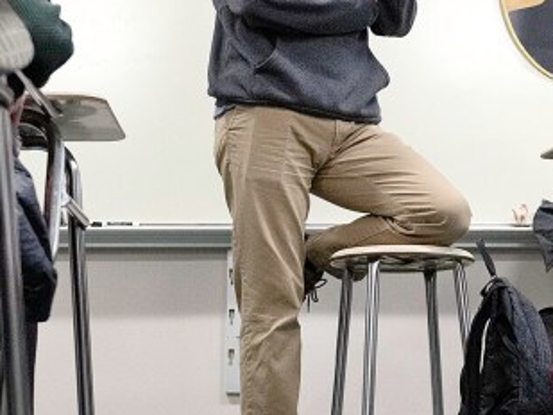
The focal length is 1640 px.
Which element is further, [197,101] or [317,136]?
[197,101]

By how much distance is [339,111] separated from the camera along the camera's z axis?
347 cm

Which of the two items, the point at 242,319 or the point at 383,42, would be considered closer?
the point at 242,319

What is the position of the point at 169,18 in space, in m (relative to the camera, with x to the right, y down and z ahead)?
(-0.28, -0.49, 4.24)

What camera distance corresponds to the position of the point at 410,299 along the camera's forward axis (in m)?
4.21

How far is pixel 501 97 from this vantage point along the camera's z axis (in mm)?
4224

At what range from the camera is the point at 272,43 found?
11.4 ft

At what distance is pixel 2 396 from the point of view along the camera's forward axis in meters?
2.26

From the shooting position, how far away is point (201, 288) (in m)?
4.20

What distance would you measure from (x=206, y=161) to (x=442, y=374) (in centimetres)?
81

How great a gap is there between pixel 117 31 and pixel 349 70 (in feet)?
3.08

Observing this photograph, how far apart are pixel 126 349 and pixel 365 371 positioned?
35.5 inches

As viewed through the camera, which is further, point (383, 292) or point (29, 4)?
point (383, 292)

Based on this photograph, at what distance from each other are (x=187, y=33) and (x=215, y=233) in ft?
1.73

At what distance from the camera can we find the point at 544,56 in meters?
4.24

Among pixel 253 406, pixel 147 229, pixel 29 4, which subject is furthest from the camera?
pixel 147 229

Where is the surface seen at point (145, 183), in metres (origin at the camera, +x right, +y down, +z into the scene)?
(-0.33, -0.06, 4.19)

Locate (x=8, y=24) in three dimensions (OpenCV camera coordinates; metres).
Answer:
(-0.34, -0.23, 2.09)

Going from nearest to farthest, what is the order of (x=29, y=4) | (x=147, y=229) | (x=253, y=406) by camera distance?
(x=29, y=4) → (x=253, y=406) → (x=147, y=229)

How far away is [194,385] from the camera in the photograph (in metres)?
4.18

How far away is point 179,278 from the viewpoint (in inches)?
165

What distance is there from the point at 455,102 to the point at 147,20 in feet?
2.69

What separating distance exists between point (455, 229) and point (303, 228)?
1.08ft
